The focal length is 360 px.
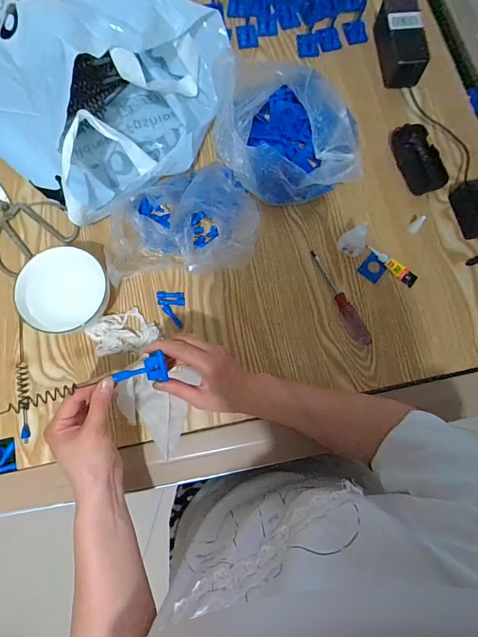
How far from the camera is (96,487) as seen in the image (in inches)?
13.52

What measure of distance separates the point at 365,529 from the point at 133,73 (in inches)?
21.09

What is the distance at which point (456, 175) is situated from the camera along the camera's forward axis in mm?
542

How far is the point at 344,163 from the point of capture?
501mm

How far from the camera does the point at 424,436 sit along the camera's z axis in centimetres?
34.4

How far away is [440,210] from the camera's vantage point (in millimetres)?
541

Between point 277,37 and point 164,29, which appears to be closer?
point 164,29

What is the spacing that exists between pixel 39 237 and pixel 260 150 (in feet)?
1.126

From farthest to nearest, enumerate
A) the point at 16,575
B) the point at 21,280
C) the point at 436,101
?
1. the point at 16,575
2. the point at 436,101
3. the point at 21,280

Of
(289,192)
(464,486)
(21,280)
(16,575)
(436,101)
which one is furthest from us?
(16,575)

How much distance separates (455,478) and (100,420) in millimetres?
326

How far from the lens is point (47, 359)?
1.591 feet

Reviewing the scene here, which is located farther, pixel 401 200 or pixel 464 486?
pixel 401 200

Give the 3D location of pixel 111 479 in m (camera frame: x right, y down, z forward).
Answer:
(-0.128, 0.161, 0.360)

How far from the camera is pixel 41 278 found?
44.8 centimetres

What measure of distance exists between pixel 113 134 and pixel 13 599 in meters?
1.390

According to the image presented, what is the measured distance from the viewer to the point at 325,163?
51.5 centimetres

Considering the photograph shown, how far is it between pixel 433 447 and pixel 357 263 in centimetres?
27.1

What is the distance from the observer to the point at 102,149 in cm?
55.9

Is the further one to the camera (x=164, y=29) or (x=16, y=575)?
(x=16, y=575)

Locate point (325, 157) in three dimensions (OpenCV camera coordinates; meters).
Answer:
(0.124, -0.232, 0.515)

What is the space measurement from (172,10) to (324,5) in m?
0.300

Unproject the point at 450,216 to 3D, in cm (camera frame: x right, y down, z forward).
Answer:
(31.1, -15.0, 52.6)
